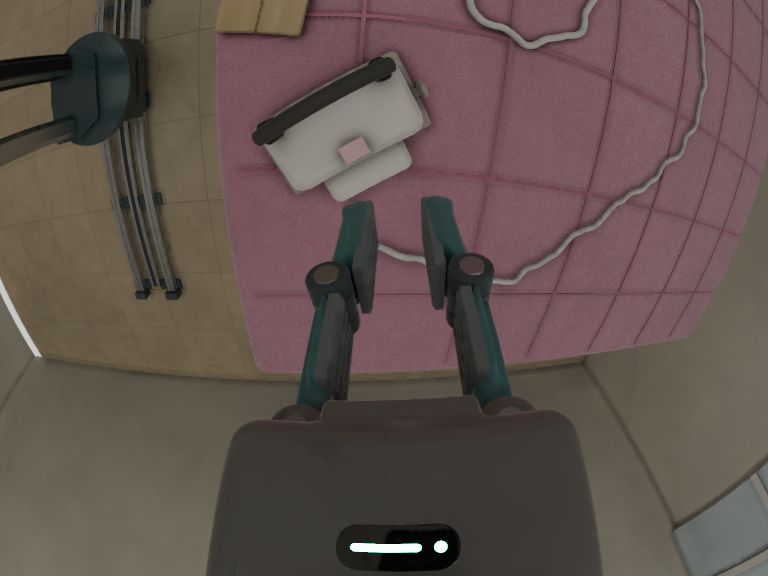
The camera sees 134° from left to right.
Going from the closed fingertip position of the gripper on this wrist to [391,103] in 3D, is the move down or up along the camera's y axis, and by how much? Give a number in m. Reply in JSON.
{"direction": "up", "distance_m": 0.217}

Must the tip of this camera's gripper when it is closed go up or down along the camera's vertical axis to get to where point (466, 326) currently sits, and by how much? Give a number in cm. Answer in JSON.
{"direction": "down", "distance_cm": 3.0}

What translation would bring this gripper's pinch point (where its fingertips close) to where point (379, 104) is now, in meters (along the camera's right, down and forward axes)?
(-0.012, -0.215, 0.240)

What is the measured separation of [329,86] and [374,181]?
180 mm

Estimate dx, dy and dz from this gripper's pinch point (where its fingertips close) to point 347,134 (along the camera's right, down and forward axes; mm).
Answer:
(-54, -180, 259)

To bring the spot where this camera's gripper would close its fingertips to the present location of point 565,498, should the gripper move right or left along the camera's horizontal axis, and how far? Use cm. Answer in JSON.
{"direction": "right", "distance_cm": 2.3}

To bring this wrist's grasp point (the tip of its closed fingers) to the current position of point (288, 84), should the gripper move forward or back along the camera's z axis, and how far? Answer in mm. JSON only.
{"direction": "forward", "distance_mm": 269}

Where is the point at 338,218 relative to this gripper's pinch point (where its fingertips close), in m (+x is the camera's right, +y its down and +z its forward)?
(-0.082, -0.096, 0.401)

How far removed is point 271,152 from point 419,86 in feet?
0.72

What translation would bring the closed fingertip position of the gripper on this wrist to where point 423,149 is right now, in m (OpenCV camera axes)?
(0.056, -0.199, 0.349)

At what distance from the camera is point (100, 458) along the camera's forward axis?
117.0 centimetres

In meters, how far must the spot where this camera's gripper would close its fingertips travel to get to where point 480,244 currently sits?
0.49

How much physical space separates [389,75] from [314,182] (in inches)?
7.10

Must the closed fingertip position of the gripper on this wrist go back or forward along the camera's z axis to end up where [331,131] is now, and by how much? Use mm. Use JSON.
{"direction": "forward", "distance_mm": 254}

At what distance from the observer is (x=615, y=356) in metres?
1.81

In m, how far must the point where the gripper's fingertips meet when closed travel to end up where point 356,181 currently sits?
0.35

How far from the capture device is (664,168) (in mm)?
520

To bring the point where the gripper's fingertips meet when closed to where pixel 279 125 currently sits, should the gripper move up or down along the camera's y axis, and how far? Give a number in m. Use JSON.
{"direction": "up", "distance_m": 0.152}

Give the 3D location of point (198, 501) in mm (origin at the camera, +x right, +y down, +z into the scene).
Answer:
(-887, 1021, 1162)

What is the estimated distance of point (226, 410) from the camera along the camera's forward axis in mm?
1640
